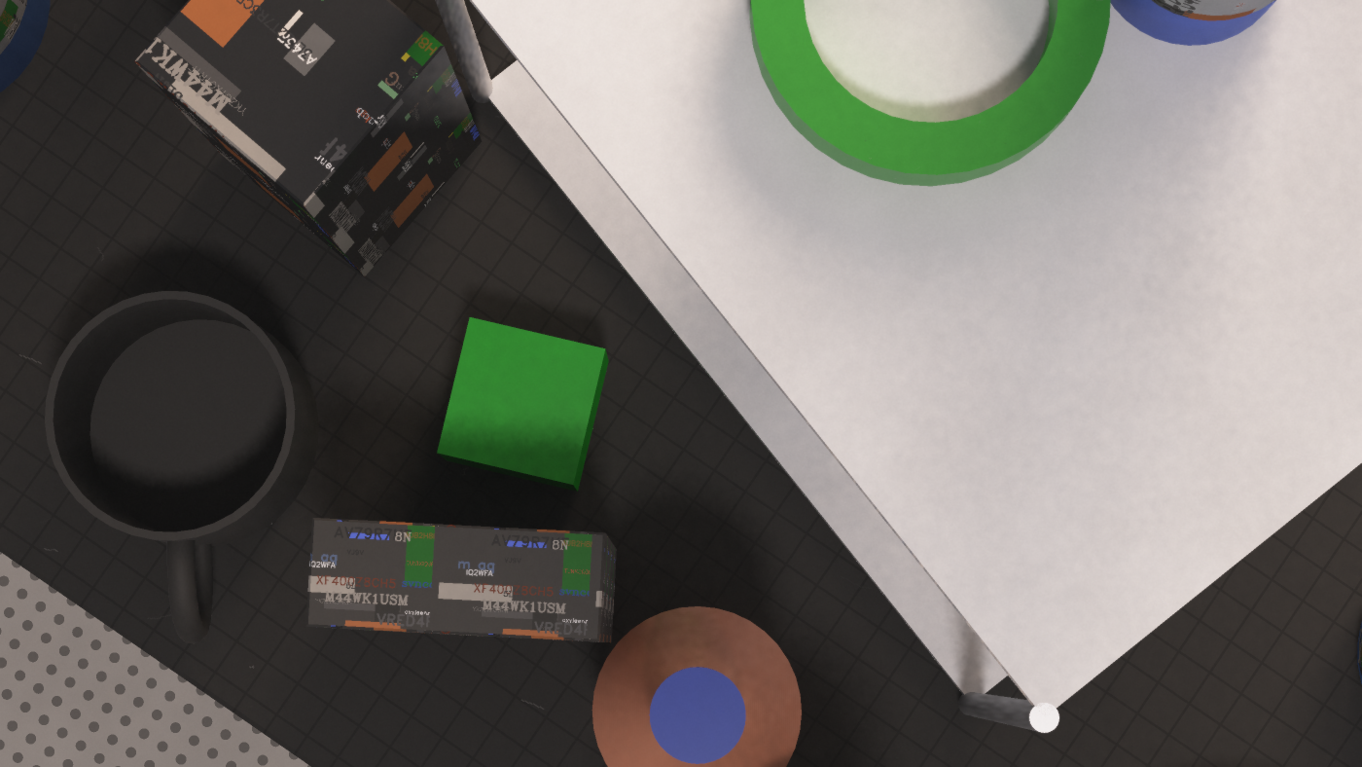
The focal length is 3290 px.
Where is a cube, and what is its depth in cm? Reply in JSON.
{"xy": [523, 404], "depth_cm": 120.3}
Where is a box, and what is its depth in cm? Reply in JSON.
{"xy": [461, 580], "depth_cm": 107.1}
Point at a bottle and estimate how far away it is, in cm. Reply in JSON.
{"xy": [697, 694], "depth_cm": 102.4}
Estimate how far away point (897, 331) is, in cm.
99.8
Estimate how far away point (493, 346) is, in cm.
120.5
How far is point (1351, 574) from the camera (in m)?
1.25
